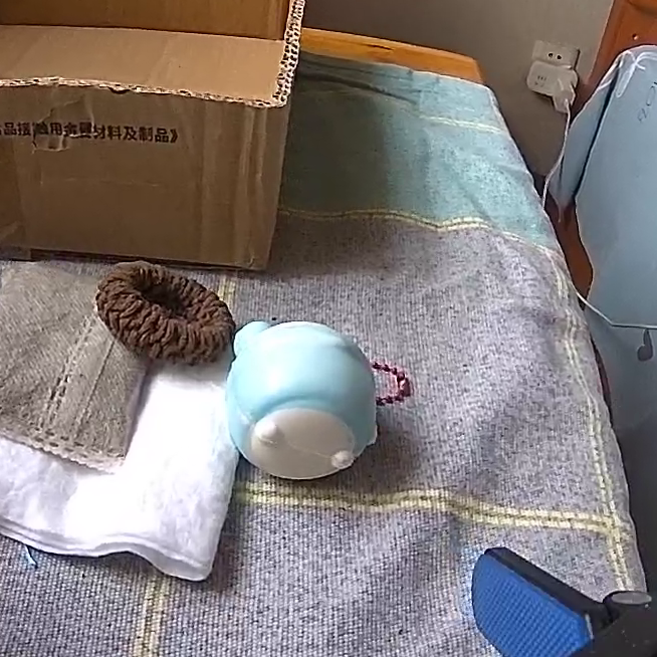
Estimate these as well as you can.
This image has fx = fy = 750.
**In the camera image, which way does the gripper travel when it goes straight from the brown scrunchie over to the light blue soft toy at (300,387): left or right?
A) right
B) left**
A) right

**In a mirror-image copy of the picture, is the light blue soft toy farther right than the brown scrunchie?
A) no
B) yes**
A) no

